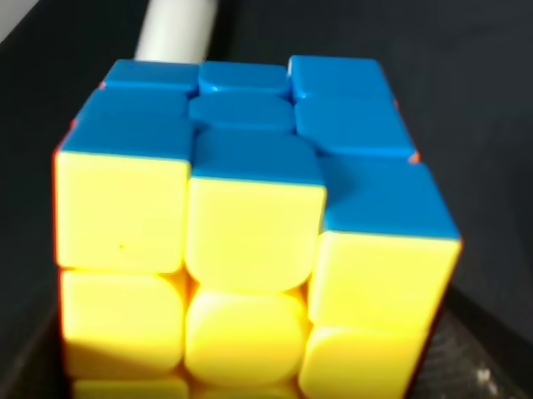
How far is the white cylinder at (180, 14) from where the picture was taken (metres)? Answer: 0.448 m
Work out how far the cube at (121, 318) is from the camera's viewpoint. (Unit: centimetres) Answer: 8.8 cm
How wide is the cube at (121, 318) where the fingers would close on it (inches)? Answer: 0.7 in
